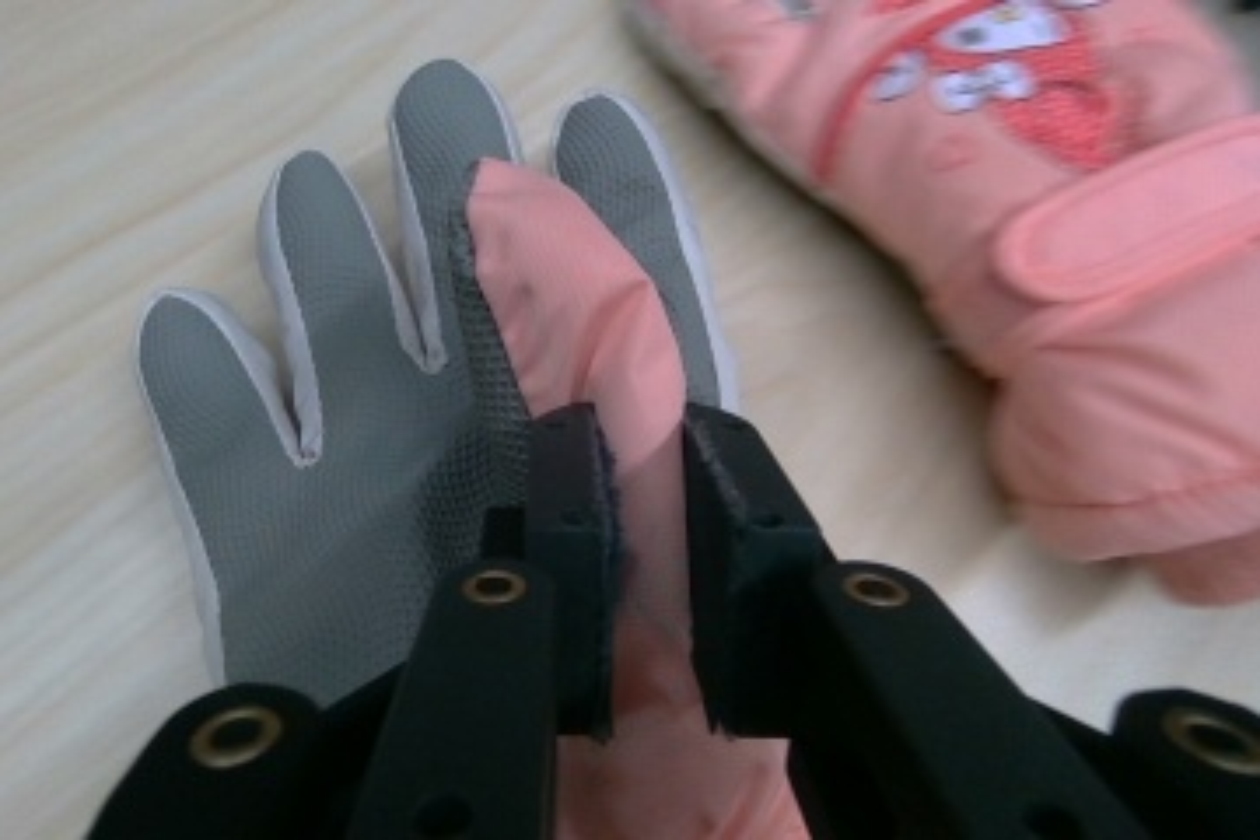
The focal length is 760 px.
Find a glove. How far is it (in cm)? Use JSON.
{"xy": [1030, 134], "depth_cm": 14.8}
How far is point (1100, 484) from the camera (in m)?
0.14
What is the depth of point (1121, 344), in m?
0.13
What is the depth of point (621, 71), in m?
0.21
